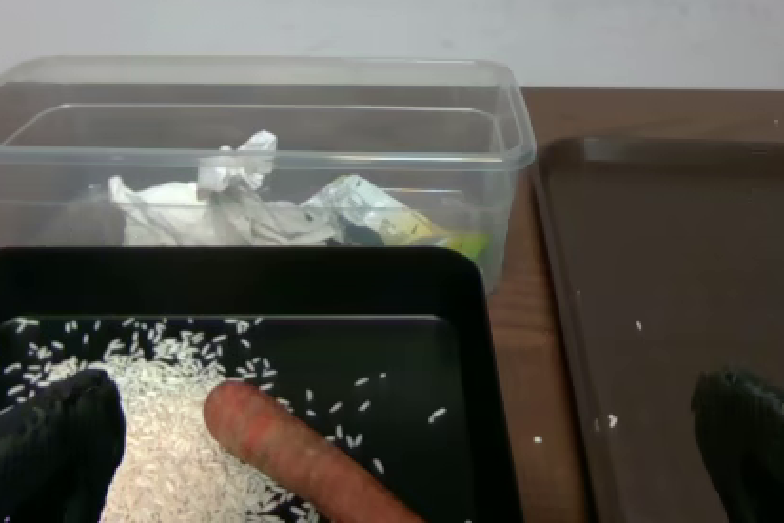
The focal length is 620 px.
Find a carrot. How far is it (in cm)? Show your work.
Position in the image: (269, 438)
Edge pixels: (290, 489), (326, 441)
Size in pixels = sqrt((326 - 290)**2 + (489 - 441)**2) = 60 px
Actual size ~ 2.2 cm
Distance from the camera = focal length * actual size / size in pixels = 620 * 2.2 / 60 = 22.7 cm
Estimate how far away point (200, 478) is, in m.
0.254
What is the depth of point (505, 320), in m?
0.339
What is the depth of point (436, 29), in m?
0.586
